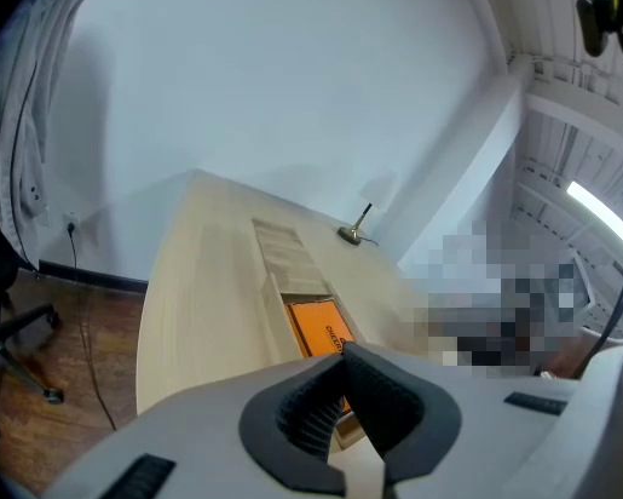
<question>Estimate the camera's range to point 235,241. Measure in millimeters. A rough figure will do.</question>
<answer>415</answer>
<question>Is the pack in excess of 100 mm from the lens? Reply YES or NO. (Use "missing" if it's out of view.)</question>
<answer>YES</answer>
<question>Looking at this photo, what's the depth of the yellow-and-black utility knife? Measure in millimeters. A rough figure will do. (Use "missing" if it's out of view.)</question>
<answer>missing</answer>
